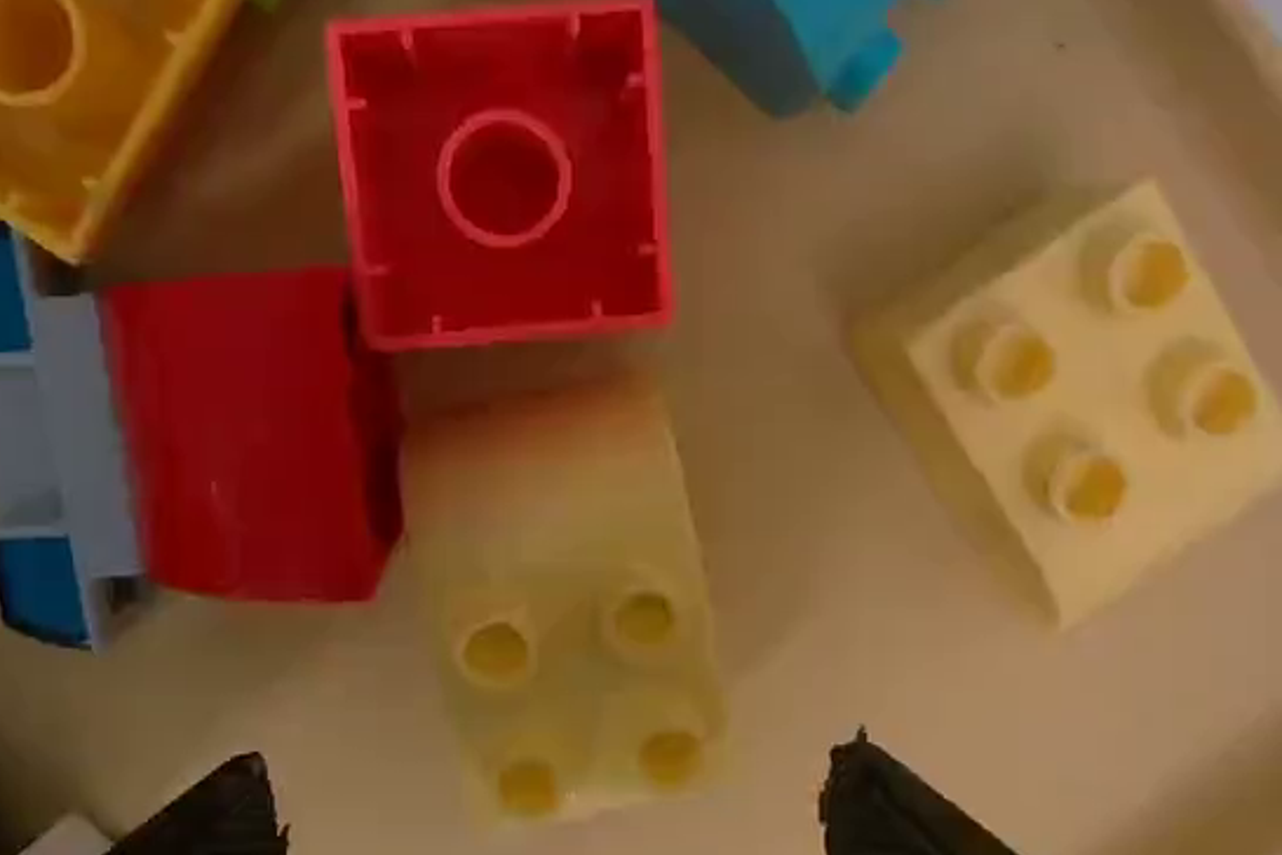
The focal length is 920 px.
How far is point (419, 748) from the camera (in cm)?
12.7
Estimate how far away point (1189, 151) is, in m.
0.114
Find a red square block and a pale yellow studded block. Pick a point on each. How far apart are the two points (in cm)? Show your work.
Red square block: pixel (503, 177), depth ~ 9.6 cm
Pale yellow studded block: pixel (1071, 400), depth ~ 10.2 cm
Offset across the image ~ 6.7 cm
Depth offset = 10.2 - 9.6 = 0.6 cm
Straight-line distance = sqrt(offset across the image**2 + depth offset**2) = sqrt(6.7**2 + 0.6**2) = 6.7 cm
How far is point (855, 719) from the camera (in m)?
0.128
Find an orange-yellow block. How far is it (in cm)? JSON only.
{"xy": [17, 38], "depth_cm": 9.2}
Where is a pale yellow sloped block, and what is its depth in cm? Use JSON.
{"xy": [567, 604], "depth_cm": 10.1}
